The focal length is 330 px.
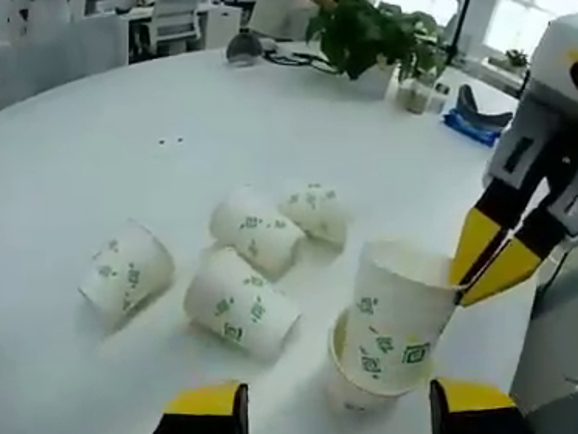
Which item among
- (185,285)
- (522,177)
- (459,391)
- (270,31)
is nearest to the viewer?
(459,391)

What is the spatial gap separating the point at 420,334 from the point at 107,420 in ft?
0.818

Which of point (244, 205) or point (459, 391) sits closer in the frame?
point (459, 391)

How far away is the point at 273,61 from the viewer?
1007 millimetres

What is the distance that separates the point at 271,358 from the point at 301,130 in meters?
0.449

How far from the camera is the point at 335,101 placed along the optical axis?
77.2 centimetres

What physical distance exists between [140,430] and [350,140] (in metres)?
0.572

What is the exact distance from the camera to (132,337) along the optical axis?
0.865 feet

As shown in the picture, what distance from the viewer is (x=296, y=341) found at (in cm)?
28.4

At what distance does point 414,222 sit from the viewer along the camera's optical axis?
0.439 m

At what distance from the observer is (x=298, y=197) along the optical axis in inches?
14.28

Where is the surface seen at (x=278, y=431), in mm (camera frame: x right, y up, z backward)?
(-14, -167, -218)

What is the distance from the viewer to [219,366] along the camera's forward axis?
0.257 m

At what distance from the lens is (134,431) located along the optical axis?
0.199 metres

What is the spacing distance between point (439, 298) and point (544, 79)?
0.132 meters

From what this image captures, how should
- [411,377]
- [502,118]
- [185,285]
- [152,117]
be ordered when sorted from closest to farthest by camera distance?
[411,377] < [185,285] < [152,117] < [502,118]

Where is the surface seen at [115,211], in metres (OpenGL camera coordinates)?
(-0.228, 0.009, -0.385)

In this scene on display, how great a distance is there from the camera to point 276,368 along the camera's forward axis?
26.2cm

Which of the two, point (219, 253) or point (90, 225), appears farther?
point (90, 225)

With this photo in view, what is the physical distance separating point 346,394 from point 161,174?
1.266 feet

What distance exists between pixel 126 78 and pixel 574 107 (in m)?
0.974

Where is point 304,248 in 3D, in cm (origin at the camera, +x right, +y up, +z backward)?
(1.8, -3.6, -37.6)

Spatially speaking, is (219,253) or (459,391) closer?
(459,391)
